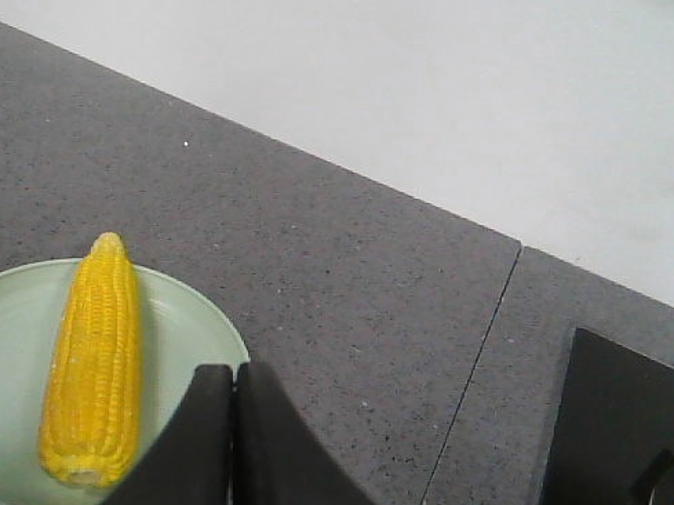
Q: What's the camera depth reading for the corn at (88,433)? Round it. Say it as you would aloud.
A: thirty-four centimetres
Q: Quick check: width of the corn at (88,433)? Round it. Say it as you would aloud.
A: five centimetres
